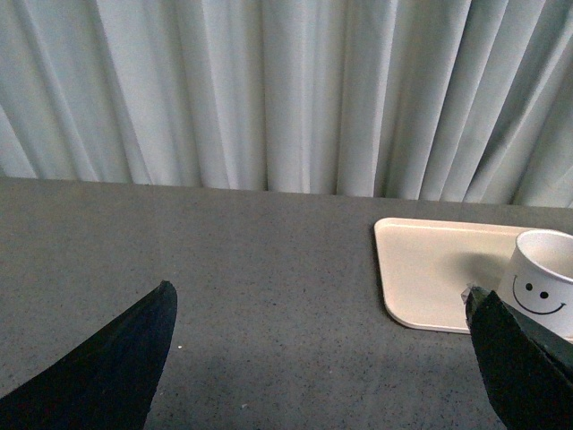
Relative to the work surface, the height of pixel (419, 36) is 10.8 inches.
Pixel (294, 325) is 0.0 inches above the work surface.
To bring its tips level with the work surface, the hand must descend 9.1 inches.
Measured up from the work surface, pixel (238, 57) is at 9.5 inches.
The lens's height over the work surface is 11.8 inches.
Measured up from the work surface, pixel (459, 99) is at 7.6 inches.
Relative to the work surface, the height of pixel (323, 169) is 1.8 inches.
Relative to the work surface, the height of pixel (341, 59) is 9.5 inches.
